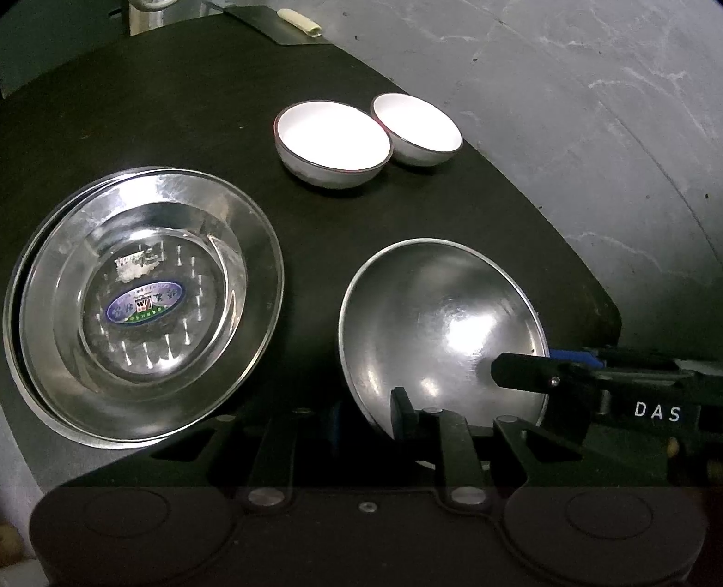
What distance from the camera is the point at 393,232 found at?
0.26 m

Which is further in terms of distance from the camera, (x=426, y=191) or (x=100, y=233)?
(x=426, y=191)

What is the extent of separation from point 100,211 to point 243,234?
3.89 inches

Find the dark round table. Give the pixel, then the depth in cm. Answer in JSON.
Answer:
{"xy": [179, 111], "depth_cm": 25.0}

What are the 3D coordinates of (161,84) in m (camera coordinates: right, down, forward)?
(-0.206, -0.219, 0.262)

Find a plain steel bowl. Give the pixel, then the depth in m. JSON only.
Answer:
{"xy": [437, 328], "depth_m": 0.195}

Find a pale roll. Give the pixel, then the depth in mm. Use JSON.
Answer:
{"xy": [299, 23], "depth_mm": 371}

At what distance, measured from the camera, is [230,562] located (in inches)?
1.49

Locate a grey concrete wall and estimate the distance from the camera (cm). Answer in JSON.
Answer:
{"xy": [595, 111], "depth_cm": 23.9}

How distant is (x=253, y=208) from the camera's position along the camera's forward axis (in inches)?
7.34

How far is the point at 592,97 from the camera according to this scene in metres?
0.23

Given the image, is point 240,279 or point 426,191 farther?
point 426,191

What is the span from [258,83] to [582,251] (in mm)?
397

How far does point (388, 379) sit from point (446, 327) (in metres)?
0.05

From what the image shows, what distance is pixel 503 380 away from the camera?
178 mm

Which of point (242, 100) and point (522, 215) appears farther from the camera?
point (522, 215)

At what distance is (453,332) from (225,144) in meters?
0.23

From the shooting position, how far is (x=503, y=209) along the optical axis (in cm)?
31.9

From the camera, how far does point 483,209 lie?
307 millimetres

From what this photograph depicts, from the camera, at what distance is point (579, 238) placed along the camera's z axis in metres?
0.33

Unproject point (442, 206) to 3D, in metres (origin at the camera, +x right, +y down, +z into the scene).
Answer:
(0.070, -0.077, 0.289)
